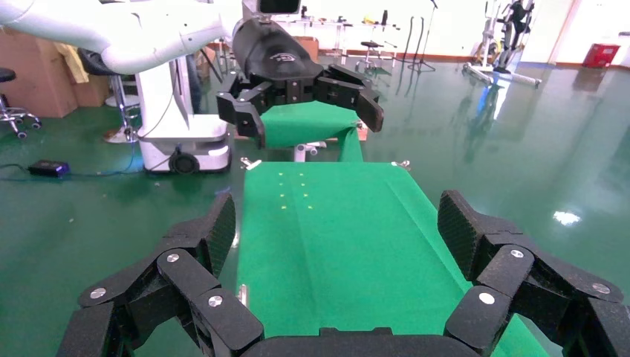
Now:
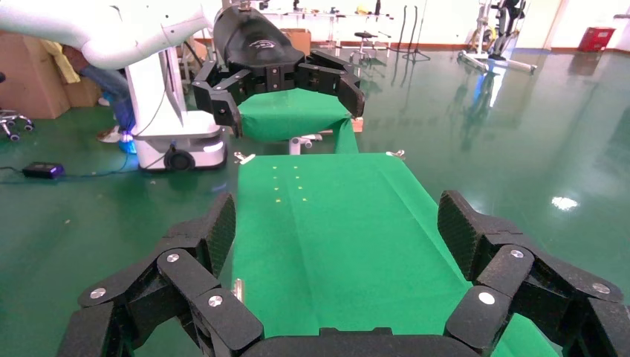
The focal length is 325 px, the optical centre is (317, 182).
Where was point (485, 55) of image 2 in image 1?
[490, 68]
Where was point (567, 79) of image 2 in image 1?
[572, 94]
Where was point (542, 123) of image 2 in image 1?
[546, 137]
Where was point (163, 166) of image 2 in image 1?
[167, 168]
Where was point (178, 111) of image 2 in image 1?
[185, 115]
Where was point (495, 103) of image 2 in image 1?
[498, 116]
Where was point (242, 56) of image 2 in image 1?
[263, 68]
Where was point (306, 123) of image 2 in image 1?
[313, 131]
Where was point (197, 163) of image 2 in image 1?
[201, 167]
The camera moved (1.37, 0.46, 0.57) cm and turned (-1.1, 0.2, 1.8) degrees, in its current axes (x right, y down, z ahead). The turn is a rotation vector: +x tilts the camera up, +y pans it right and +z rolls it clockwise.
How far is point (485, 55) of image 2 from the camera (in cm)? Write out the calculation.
Same point in image 1: (490, 68)
Lens distortion: small
With the camera's turn undone = (490, 68) rotated by (1.1, -0.2, -1.8) degrees = (486, 56)
Disparity in x = 486 - 485 = 1 px, too small to triangulate
Depth by eye ≈ 458.7 cm
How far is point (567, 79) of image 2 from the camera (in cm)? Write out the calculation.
Same point in image 1: (572, 94)
Lens distortion: small
With the camera's turn undone = (572, 94) rotated by (1.1, -0.2, -1.8) degrees = (569, 80)
Disparity in x = 569 - 567 = 2 px, too small to triangulate
Depth by eye ≈ 380.7 cm
